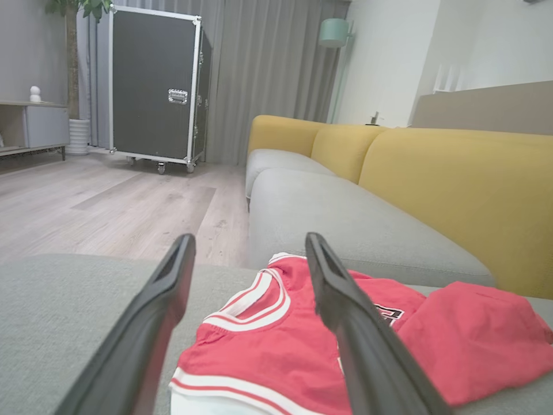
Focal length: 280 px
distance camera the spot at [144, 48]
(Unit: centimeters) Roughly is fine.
Estimated at 218 centimeters.
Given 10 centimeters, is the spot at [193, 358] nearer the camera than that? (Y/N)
N
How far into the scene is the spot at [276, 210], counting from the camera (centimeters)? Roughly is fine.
Roughly 87 centimeters.
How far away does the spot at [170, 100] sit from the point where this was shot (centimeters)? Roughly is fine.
I'd estimate 231 centimeters.
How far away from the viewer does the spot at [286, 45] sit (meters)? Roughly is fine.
3.32 meters from the camera.
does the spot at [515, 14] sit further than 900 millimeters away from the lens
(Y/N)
Y
